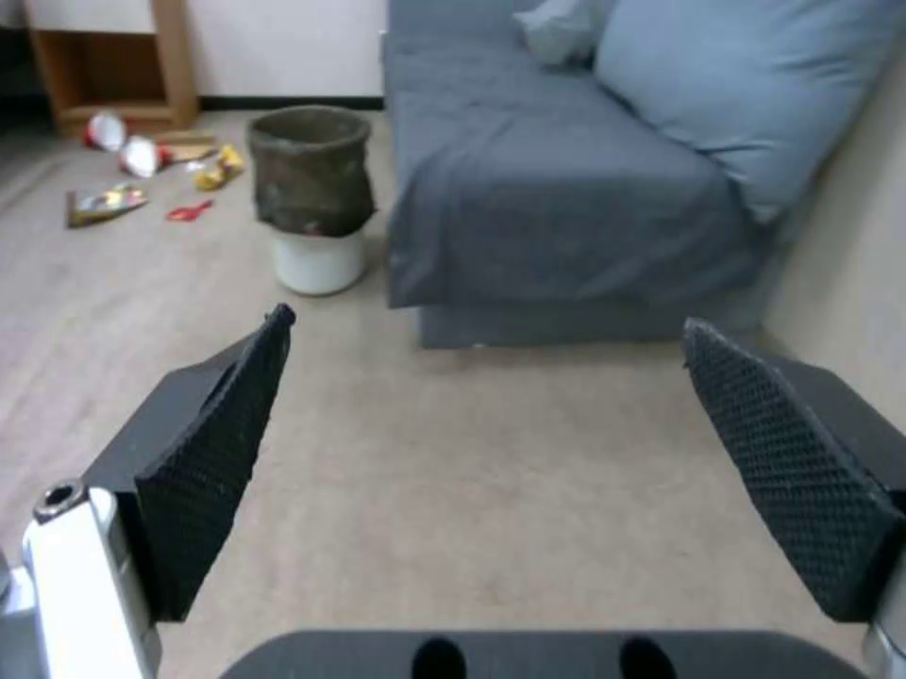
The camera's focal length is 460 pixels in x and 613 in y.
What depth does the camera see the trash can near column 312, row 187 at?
Approx. 88.4 centimetres.

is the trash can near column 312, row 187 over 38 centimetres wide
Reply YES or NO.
NO.

